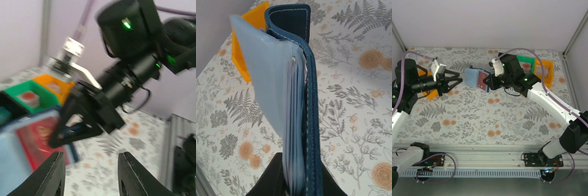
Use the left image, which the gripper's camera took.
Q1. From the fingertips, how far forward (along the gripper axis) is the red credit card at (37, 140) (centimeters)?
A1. Close to 12.8 cm.

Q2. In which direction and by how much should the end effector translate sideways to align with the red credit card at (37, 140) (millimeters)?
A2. 76 mm to the left, more or less.

